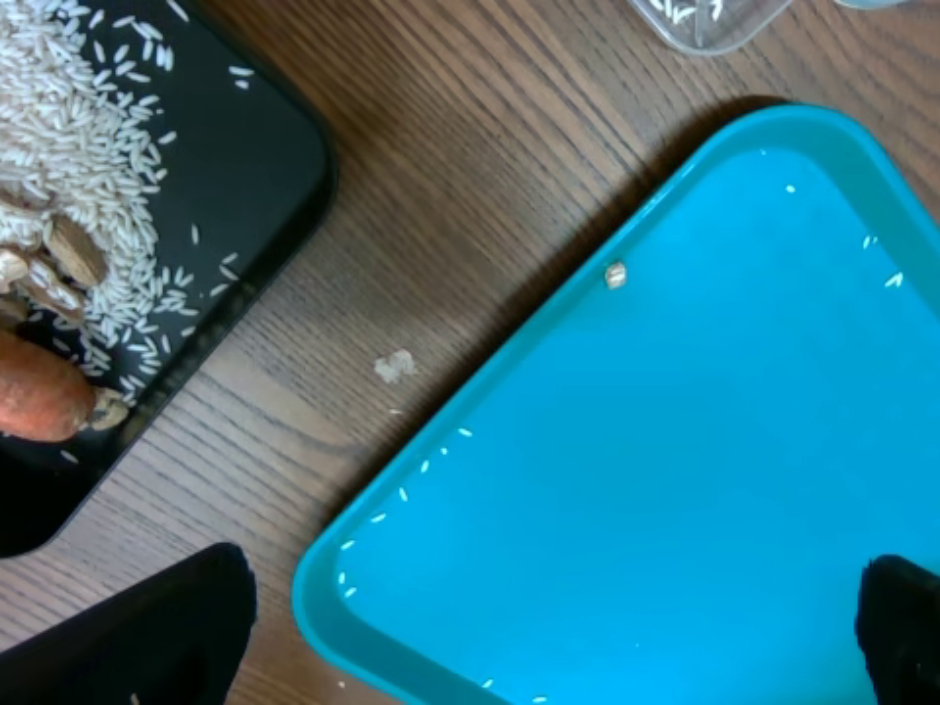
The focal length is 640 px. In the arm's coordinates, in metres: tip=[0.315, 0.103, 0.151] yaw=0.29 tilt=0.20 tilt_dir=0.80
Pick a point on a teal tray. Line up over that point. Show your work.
Teal tray: pixel (754, 420)
Going straight down, the gripper lands at: (484, 297)
Gap right in the image ≈ 0.116 m
Gap up in the image ≈ -0.059 m
Image right, in the arm's axes = (cos(yaw), sin(yaw)) = (cos(0.29), sin(0.29)) = (0.958, 0.286)
Image up, in the arm's axes = (-sin(yaw), cos(yaw)) = (-0.286, 0.958)
Move = gap right · image right + gap up · image up = 0.116 · (0.958, 0.286) + (-0.059) · (-0.286, 0.958) = (0.128, -0.023) m
New position = tip + move = (0.315, 0.103) + (0.128, -0.023) = (0.443, 0.080) m
Length of the move = √(0.128² + (-0.023)²) = 0.130 m
Lined up already (within 0.02 m)? 0.130 ≥ 0.02, so no
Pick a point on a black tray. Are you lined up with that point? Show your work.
Black tray: pixel (249, 187)
Going straight down, the gripper lands at: (484, 297)
Gap right in the image ≈ -0.077 m
Gap up in the image ≈ 0.043 m
Image right, in the arm's axes = (cos(yaw), sin(yaw)) = (cos(0.29), sin(0.29)) = (0.958, 0.286)
Image up, in the arm's axes = (-sin(yaw), cos(yaw)) = (-0.286, 0.958)
Move = gap right · image right + gap up · image up = -0.077 · (0.958, 0.286) + 0.043 · (-0.286, 0.958) = (-0.086, 0.019) m
New position = tip + move = (0.315, 0.103) + (-0.086, 0.019) = (0.229, 0.122) m
Length of the move = √((-0.086)² + 0.019²) = 0.088 m
Lined up (within 0.02 m)? 0.088 ≥ 0.02, so no
